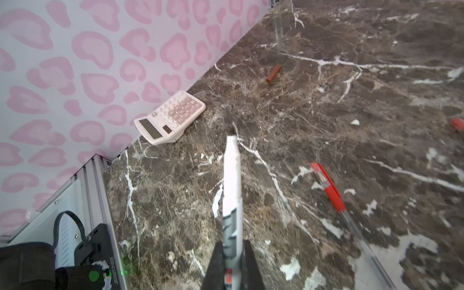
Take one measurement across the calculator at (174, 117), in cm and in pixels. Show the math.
True span ≈ 14.6 cm
Endpoints: (144, 137), (201, 101)
Span in the image = sqrt((201 - 144)^2 + (137 - 101)^2) = 67 px
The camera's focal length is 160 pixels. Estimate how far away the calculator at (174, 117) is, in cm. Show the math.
Depth = focal length * true span / span in the image = 160 * 14.6 / 67 = 34.9 cm
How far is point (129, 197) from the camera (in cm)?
34.1
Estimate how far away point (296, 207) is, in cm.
22.2
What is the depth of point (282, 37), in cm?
40.6
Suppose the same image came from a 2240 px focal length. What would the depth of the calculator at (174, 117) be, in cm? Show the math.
Depth = focal length * true span / span in the image = 2240 * 14.6 / 67 = 488.1 cm
